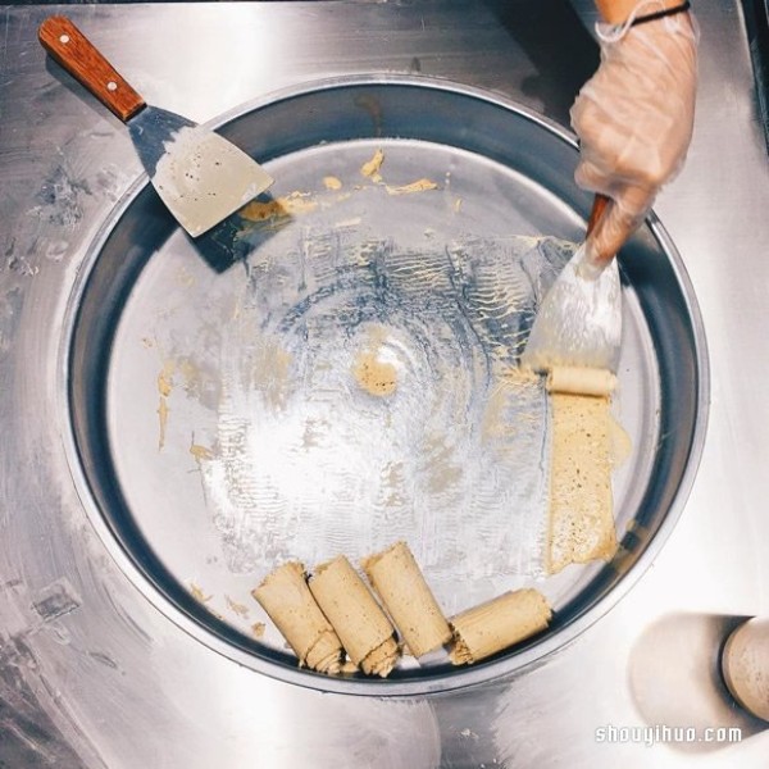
The width of the pan rim is 47.2 cm.
To fit around the clear plastic glove, the fingers should spread 8.4 cm.
The round metal pan is approximately 49.8 cm in width.
A gripper closing on the rolled ice cream roll @ (355, 617) needs an opening of about 3.9 cm.
